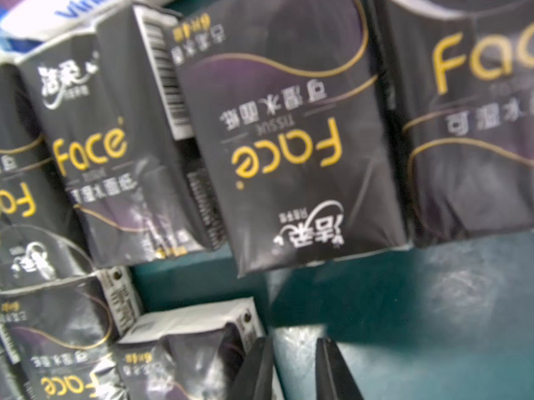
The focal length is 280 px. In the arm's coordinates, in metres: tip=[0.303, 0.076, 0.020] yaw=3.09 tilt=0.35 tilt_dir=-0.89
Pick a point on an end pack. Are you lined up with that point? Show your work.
End pack: at (189, 369)
Where the gripper would land: (283, 360)
Offset right in the picture ~ -0.028 m
Offset up in the picture ~ 0.000 m
Picture right, in the arm's axes = (cos(yaw), sin(yaw)) = (cos(3.09), sin(3.09)) = (-0.999, 0.052)
Picture up, in the arm's axes = (-sin(yaw), cos(yaw)) = (-0.052, -0.999)
Move = offset right * picture right + offset up * picture up = -0.028 * (-0.999, 0.052) + 0.000 * (-0.052, -0.999) = (0.028, -0.001) m
Goal = tip + move = (0.303, 0.076) + (0.028, -0.001) = (0.331, 0.075) m
Distance to move = sqrt(0.028**2 + (-0.001)**2) = 0.028 m
Lined up (within 0.02 m)? 0.028 >= 0.02, so no
